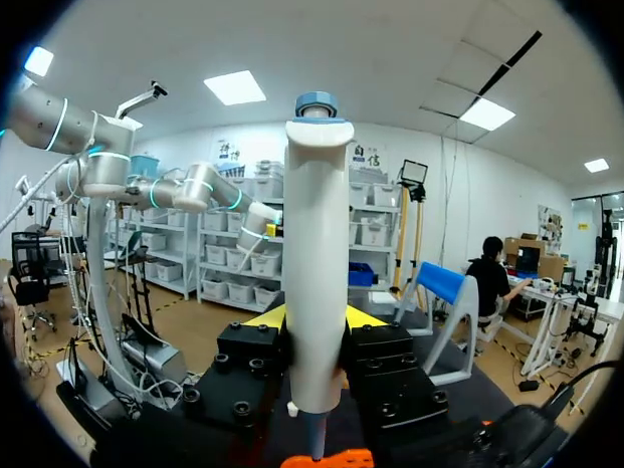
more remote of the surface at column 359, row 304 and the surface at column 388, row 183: the surface at column 388, row 183
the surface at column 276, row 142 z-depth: 2.8 m
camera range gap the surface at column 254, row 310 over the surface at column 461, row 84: 1.0 m
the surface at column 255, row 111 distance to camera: 2.5 m
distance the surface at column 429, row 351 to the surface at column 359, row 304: 0.5 m
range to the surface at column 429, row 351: 0.5 m
